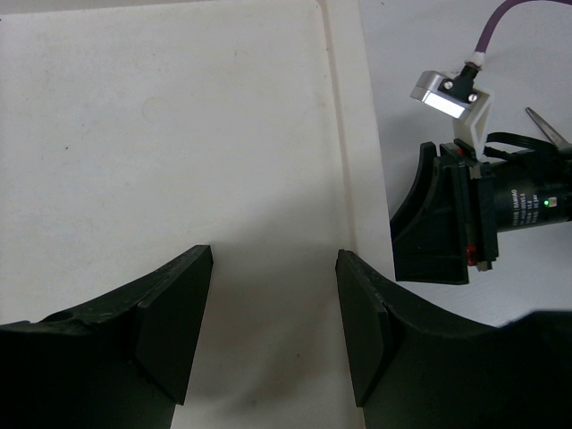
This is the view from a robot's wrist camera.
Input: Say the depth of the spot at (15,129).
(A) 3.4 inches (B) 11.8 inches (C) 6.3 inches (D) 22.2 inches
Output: C
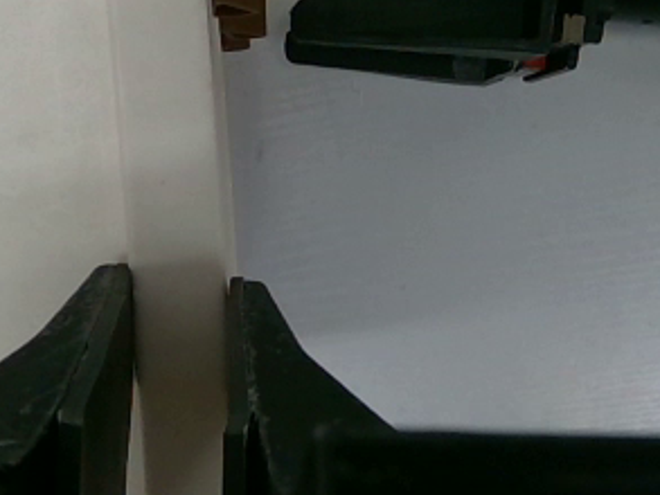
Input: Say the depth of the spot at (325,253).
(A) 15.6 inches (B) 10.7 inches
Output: A
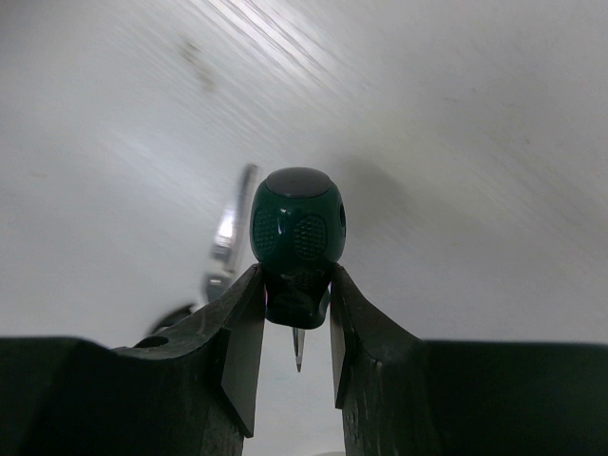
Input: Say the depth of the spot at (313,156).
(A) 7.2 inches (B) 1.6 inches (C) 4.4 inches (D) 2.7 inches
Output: A
